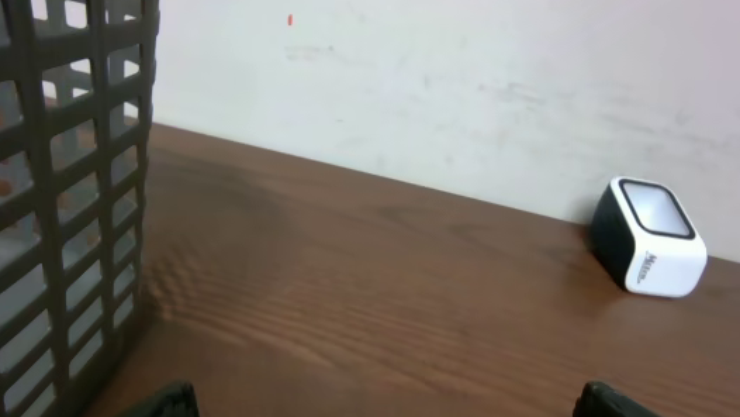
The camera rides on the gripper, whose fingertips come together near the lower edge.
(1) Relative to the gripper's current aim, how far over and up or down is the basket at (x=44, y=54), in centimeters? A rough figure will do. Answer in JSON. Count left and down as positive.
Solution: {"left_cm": 11, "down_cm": -6}
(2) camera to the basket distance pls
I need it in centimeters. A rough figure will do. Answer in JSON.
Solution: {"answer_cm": 14}
